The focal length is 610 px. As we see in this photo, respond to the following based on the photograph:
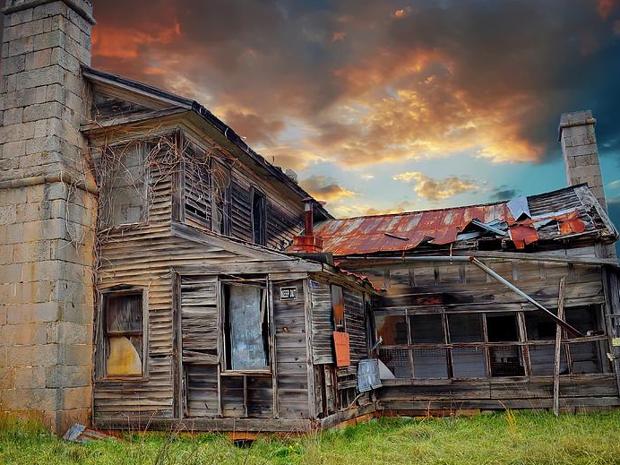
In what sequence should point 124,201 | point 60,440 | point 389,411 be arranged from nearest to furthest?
1. point 60,440
2. point 124,201
3. point 389,411

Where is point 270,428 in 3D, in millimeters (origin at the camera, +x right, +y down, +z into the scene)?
(-709, 3478, 10881)

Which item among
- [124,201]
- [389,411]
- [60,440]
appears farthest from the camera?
[389,411]

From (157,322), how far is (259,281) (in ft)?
7.15

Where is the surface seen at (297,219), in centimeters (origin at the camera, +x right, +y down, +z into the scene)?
(-38, -42, 1921)

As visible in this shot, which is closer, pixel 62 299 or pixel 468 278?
pixel 62 299

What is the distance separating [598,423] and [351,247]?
23.3 ft

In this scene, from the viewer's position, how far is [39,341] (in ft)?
36.8

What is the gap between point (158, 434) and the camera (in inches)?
445

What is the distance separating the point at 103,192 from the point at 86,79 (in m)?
2.47

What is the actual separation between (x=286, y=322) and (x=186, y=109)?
452 centimetres

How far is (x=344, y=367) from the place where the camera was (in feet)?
41.2

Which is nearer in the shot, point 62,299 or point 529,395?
point 62,299

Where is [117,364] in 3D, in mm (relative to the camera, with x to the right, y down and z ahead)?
(-3800, 2603, 12062)

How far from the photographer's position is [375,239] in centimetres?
1665

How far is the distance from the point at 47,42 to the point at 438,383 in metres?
11.6

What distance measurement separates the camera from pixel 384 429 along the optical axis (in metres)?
12.6

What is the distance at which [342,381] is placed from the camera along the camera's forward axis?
12340mm

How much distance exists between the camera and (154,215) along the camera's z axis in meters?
12.2

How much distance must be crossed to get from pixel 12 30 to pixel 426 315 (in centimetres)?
1237

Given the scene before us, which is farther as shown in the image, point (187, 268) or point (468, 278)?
point (468, 278)

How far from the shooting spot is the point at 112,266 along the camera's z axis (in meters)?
12.3

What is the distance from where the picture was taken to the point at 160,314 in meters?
11.8
